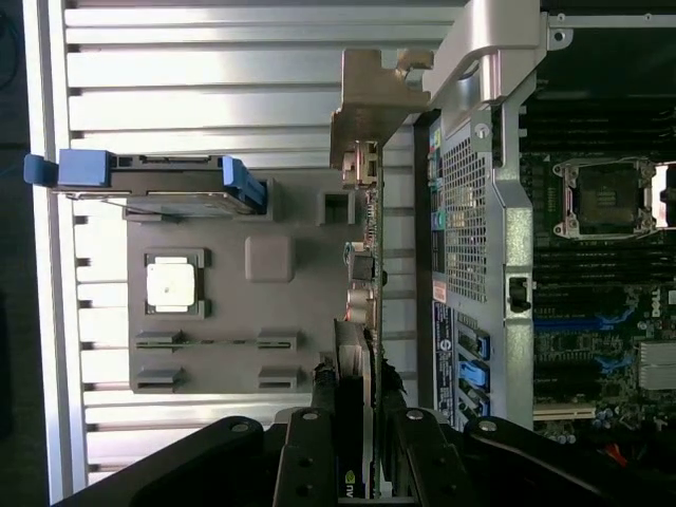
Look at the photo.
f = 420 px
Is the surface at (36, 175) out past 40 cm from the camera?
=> no
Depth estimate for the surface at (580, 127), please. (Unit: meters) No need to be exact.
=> Around 0.38 m.
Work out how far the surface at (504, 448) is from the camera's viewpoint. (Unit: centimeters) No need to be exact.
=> Roughly 9 cm.
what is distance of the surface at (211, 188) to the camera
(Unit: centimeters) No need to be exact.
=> 24 cm, roughly.
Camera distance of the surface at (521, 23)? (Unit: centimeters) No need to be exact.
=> It's roughly 23 cm from the lens.
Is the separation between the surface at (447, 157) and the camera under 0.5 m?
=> yes
